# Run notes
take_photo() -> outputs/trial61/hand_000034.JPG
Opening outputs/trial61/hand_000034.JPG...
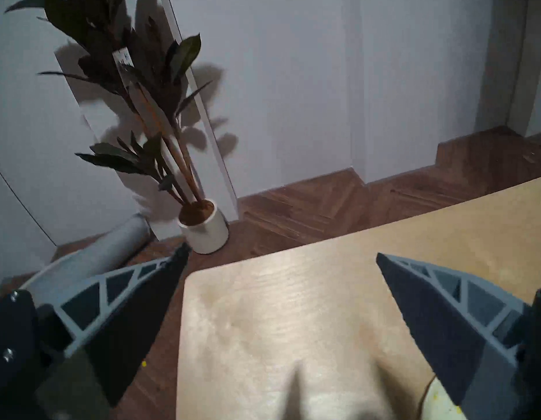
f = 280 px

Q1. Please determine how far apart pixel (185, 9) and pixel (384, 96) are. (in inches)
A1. 41.1 inches.

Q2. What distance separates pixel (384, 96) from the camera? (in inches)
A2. 53.0 inches.

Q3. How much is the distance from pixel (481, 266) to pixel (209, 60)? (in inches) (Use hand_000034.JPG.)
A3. 53.4 inches.

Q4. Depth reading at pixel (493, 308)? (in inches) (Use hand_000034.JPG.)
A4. 2.5 inches.

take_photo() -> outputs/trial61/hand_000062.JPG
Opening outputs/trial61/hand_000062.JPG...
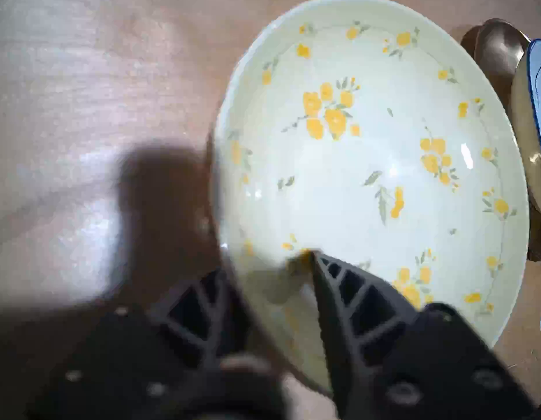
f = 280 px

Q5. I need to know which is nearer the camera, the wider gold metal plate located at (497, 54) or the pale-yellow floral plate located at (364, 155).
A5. The pale-yellow floral plate.

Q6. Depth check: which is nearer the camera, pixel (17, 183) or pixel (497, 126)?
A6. Pixel (17, 183).

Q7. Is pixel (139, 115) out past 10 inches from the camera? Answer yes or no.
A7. No.

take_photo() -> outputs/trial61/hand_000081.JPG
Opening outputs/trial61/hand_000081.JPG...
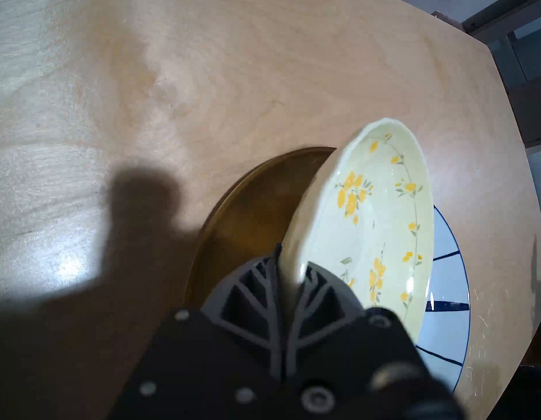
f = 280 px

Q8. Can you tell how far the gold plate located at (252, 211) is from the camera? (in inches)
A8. 7.0 inches.

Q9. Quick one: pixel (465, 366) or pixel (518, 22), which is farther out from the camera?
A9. Pixel (518, 22).

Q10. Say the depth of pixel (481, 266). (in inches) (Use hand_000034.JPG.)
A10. 15.0 inches.

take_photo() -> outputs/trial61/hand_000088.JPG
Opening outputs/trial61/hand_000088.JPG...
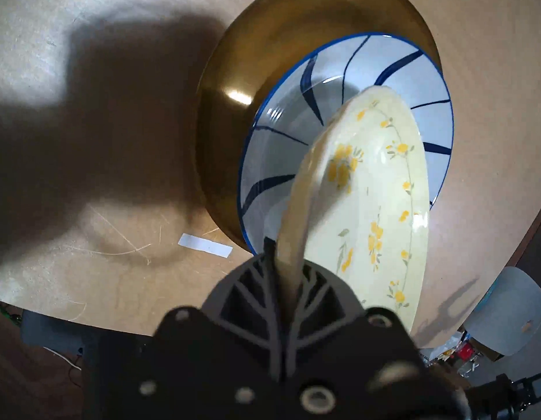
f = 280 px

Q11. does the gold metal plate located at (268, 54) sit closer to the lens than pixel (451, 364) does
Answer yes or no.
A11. Yes.

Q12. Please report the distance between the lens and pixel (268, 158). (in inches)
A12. 7.7 inches.

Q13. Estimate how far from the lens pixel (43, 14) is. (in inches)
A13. 4.7 inches.

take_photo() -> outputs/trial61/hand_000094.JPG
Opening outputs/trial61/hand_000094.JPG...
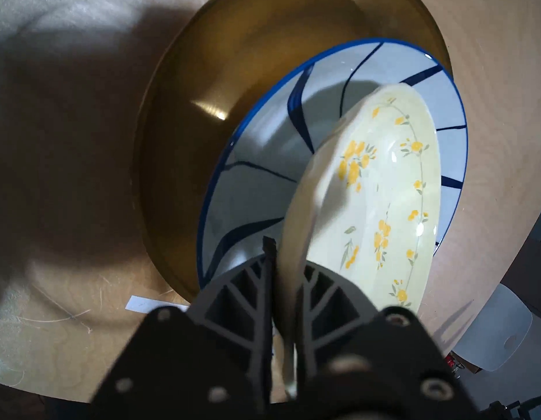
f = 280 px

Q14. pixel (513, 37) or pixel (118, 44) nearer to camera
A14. Pixel (118, 44).

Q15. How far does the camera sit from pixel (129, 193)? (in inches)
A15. 5.4 inches.

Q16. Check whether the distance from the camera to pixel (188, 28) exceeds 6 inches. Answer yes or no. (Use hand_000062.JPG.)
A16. No.

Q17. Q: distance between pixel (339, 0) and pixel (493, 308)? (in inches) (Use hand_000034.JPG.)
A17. 60.4 inches.

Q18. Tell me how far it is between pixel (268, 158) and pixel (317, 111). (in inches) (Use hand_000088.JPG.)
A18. 2.0 inches.

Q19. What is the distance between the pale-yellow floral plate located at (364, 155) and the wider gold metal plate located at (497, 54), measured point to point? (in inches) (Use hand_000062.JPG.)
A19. 8.6 inches.

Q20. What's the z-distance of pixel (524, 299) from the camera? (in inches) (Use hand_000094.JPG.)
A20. 111.0 inches.

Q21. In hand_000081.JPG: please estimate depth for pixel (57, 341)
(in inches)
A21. 5.0 inches.

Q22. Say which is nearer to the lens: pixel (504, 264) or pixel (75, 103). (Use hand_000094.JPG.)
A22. Pixel (75, 103).

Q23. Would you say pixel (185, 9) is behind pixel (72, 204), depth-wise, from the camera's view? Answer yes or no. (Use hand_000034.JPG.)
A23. No.

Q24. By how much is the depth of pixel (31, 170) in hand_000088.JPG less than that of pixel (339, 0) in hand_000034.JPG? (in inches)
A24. 40.3 inches.

